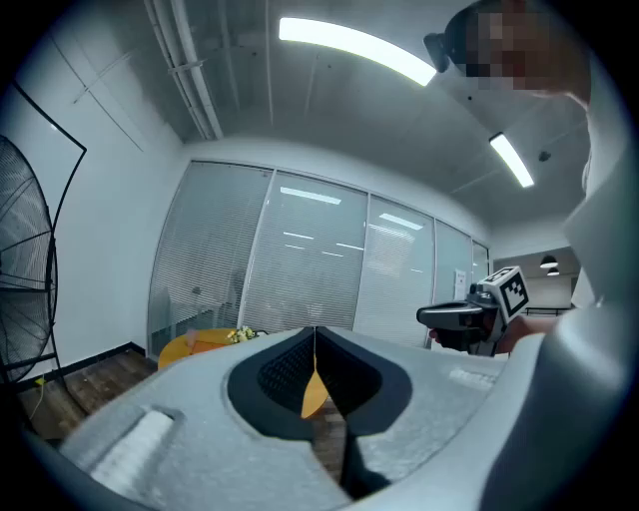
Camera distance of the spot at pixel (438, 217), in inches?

77.6 in.

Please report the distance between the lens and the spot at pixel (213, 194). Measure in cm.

139.4 cm.

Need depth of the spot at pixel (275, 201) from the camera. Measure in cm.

150.6 cm.

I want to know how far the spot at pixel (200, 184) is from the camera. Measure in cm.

137.5 cm.

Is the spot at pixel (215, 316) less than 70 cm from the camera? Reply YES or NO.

NO.

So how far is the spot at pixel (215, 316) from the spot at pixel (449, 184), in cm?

415.9 cm.

